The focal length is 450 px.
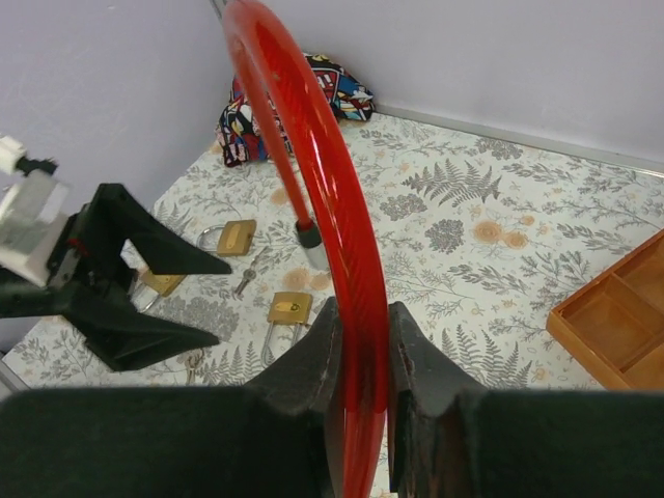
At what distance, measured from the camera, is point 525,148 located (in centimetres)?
69.1

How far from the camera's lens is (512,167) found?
67.9 centimetres

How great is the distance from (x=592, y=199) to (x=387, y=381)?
2.006ft

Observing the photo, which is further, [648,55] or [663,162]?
[663,162]

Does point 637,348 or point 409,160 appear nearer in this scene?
point 637,348

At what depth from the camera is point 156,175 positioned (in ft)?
3.050

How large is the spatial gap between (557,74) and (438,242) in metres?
0.292

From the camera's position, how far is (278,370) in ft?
0.288

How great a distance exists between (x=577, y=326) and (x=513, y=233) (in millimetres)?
158

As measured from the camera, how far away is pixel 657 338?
1.441 ft

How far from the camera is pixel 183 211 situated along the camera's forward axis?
84.8 cm

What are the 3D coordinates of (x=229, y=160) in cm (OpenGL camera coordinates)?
(-18.9, 16.6, -86.2)

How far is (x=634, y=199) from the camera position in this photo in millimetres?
582

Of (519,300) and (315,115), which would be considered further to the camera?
(519,300)

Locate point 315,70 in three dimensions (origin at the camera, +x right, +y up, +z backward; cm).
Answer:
(-2.7, 32.2, -81.5)

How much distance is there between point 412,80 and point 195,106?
45.1 cm

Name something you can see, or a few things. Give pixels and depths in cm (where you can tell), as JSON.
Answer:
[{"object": "cable", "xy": [337, 228]}, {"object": "key", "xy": [249, 274], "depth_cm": 71.2}]

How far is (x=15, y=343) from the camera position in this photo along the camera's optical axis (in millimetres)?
819
